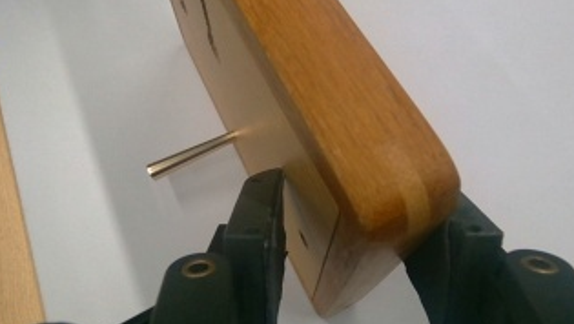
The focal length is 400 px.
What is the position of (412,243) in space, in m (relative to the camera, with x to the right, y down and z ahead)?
(0.026, 0.016, 0.078)

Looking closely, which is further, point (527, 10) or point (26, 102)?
point (527, 10)

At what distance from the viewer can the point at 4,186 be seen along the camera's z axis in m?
0.21

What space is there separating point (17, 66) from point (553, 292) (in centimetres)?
25.9

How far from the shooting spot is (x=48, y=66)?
0.22 meters

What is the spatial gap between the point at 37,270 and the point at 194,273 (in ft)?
0.47

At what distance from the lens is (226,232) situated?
7.4cm

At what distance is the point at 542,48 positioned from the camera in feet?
0.80

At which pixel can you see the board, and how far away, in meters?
(325,97), 0.072 meters

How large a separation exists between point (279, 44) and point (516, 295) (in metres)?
0.06

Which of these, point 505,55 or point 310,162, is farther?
point 505,55

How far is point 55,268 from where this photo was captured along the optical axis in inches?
6.89

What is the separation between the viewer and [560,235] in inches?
7.37

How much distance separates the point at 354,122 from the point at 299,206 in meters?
0.04

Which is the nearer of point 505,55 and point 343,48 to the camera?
point 343,48

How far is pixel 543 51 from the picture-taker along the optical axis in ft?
0.79

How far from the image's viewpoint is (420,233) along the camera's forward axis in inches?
2.90

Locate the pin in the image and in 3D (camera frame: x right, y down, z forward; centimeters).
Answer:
[192, 151], at (-4.4, -0.5, 18.8)

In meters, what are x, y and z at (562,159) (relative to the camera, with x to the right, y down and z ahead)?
(0.150, -0.001, 0.207)
